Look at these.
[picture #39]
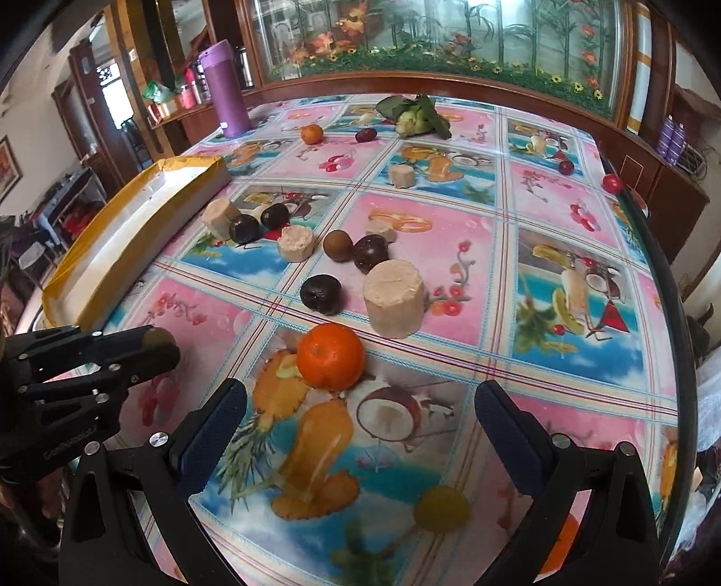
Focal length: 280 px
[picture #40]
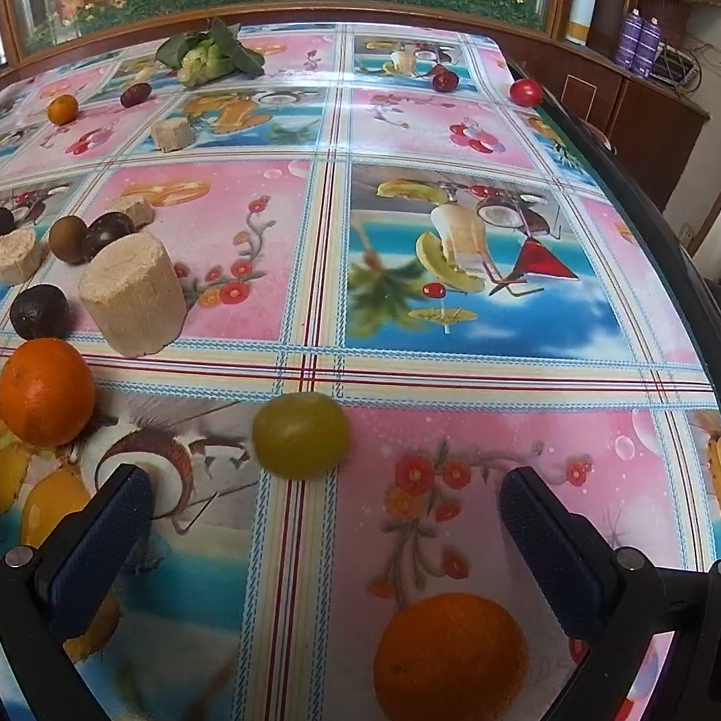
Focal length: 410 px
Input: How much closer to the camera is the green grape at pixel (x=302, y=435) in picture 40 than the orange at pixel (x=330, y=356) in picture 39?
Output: 26 millimeters.
